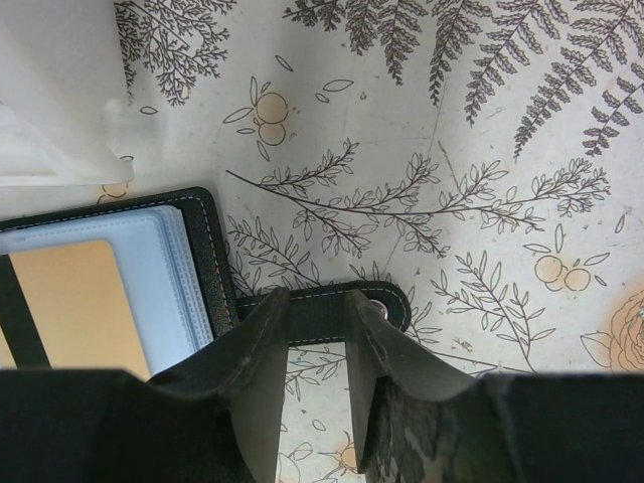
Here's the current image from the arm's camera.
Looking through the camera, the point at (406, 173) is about 14.0cm away.
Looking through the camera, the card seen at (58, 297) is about 14.5cm away.
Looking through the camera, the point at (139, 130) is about 14.3cm away.
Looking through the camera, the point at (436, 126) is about 13.6cm away.
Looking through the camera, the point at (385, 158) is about 14.0cm away.
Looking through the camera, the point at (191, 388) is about 6.7cm away.
